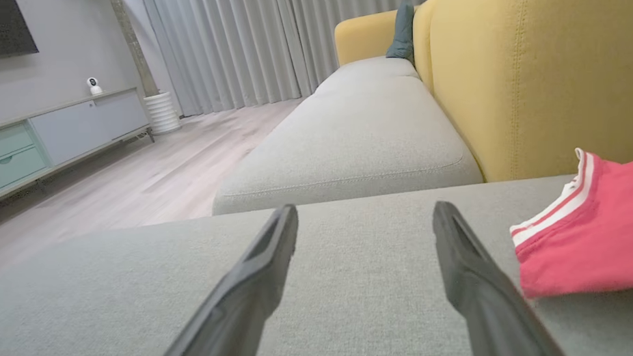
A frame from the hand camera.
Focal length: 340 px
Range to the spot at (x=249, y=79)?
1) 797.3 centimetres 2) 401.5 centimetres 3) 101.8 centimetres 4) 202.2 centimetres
2)
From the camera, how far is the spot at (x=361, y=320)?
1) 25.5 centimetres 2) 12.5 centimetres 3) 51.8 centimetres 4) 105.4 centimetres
1)
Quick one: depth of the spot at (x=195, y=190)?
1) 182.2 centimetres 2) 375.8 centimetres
1)
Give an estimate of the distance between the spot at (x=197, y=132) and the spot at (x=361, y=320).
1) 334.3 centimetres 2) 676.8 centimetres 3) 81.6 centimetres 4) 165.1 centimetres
1)
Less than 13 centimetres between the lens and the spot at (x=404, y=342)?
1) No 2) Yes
1)
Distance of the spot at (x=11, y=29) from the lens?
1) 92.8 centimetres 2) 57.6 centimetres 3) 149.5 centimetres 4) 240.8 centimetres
4)
